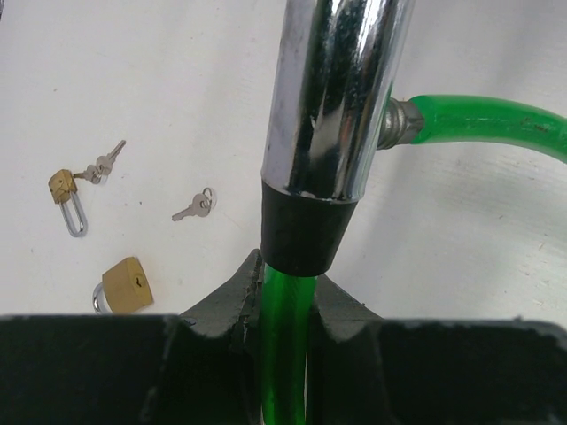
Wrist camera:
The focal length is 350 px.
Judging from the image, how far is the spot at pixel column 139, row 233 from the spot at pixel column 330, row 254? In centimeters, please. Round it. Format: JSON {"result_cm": 29}
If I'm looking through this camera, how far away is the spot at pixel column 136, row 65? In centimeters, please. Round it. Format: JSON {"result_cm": 33}
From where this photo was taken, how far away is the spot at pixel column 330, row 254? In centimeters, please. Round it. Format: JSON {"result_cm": 7}
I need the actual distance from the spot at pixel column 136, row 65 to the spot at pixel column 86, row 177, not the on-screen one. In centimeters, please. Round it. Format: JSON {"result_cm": 13}
